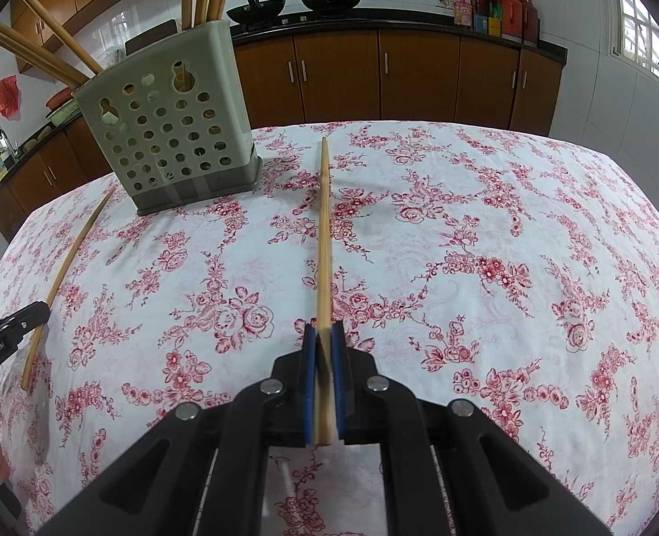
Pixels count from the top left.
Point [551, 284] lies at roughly 13.7 centimetres from the camera.
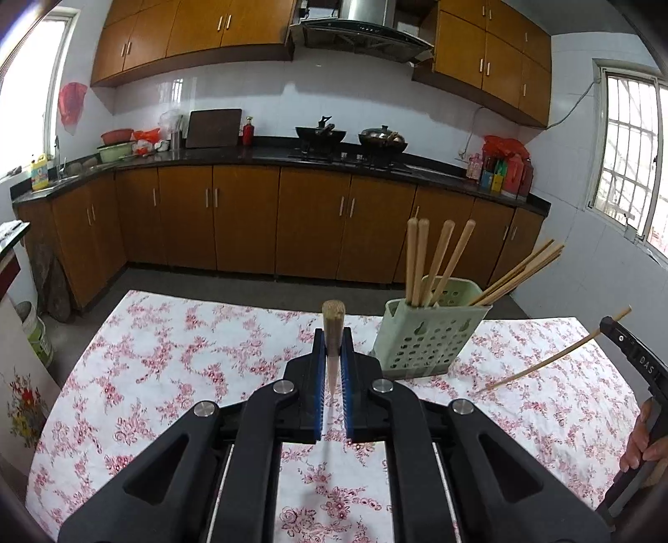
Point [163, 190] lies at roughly 123.5 centimetres from the camera.
